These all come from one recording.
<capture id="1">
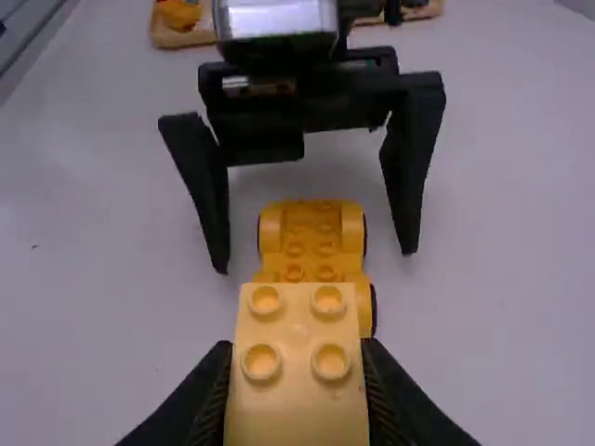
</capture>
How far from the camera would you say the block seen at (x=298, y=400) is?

83 mm

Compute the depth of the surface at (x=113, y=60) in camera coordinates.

416 mm

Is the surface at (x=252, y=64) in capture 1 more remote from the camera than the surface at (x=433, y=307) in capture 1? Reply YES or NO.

NO

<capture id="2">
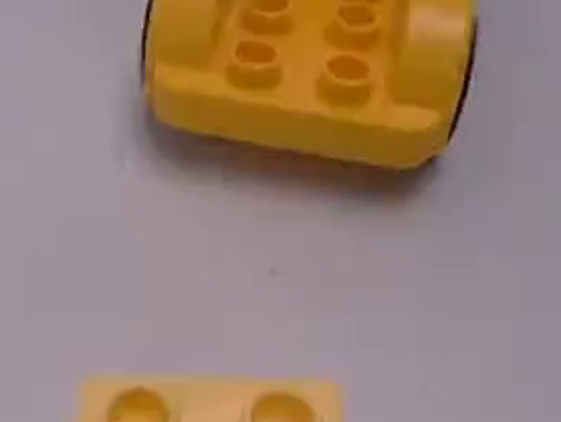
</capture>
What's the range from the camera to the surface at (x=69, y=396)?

115 mm

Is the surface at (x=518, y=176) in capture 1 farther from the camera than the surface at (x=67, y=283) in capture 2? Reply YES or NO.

YES

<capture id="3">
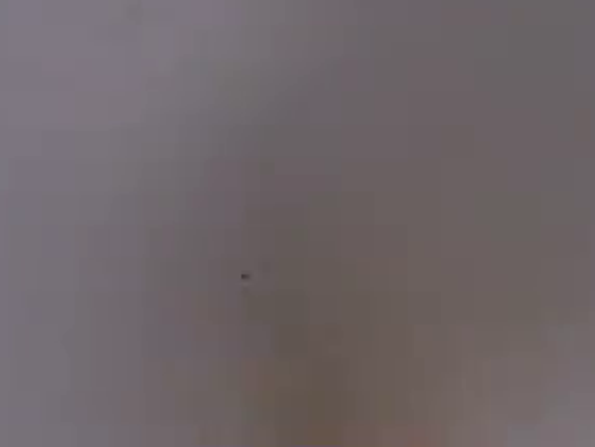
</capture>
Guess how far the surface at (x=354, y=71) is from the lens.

104 mm

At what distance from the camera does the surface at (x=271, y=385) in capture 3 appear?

123 mm

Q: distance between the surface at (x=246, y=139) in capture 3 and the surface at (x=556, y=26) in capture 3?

42 mm

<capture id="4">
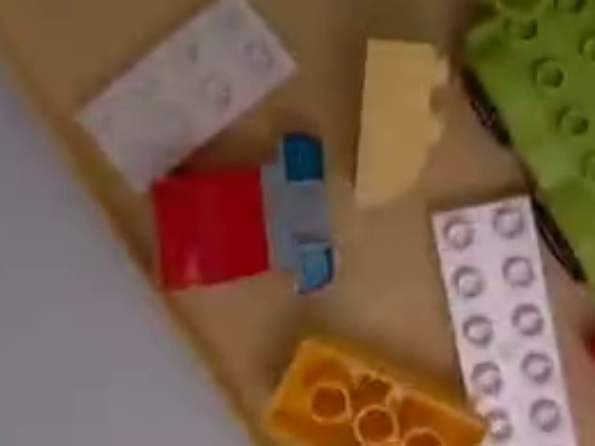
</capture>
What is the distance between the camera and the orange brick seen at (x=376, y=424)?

282 mm

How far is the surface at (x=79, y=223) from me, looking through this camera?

300 mm

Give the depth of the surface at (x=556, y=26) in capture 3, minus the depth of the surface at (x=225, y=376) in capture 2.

-21 mm

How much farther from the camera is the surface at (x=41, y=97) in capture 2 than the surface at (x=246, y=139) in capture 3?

50 mm

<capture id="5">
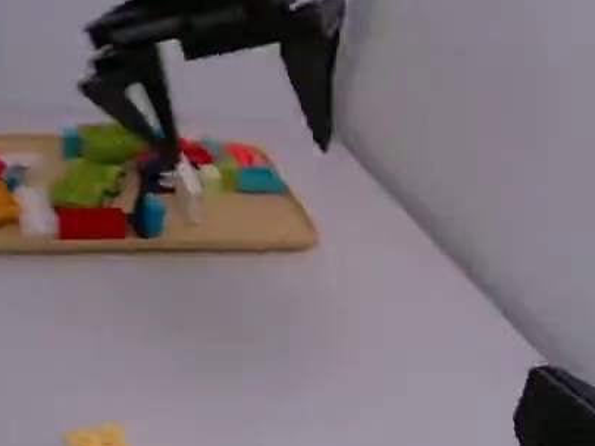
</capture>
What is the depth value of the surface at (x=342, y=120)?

989 mm

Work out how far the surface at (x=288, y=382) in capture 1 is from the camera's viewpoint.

86 mm

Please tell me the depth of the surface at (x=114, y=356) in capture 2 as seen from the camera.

121 mm

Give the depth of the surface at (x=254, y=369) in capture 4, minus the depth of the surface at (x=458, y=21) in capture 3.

201 mm

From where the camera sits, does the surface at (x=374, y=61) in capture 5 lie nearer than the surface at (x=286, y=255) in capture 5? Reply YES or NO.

NO

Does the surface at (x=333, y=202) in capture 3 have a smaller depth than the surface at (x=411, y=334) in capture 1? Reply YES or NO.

YES

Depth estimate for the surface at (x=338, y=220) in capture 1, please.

203 mm

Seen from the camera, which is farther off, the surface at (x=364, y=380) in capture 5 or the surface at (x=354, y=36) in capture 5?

The surface at (x=354, y=36) in capture 5

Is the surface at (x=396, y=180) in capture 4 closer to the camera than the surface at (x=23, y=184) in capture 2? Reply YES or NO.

NO

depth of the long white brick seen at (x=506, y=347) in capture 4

286 mm

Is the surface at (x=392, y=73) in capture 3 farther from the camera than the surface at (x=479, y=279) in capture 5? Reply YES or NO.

NO

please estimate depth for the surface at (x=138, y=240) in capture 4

293 mm

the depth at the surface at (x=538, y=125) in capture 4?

260 mm

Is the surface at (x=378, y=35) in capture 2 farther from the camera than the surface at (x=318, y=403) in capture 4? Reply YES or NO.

NO

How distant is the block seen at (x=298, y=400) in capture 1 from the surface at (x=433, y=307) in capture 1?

129 mm

